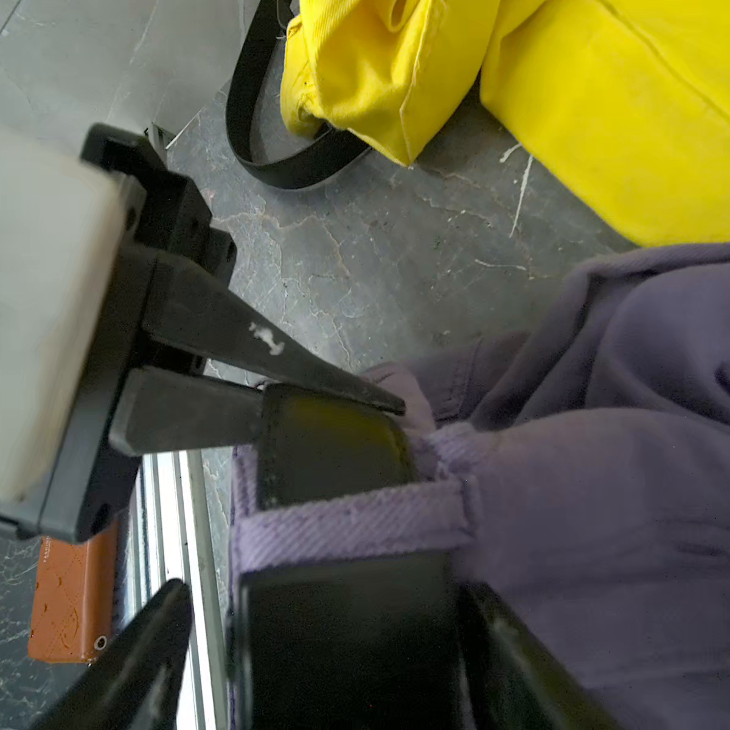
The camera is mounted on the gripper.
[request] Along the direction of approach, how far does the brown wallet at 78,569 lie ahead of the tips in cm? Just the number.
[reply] 18.1
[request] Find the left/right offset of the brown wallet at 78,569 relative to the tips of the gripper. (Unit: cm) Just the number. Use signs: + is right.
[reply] -22.2
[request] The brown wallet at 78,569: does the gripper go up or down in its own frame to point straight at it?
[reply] down
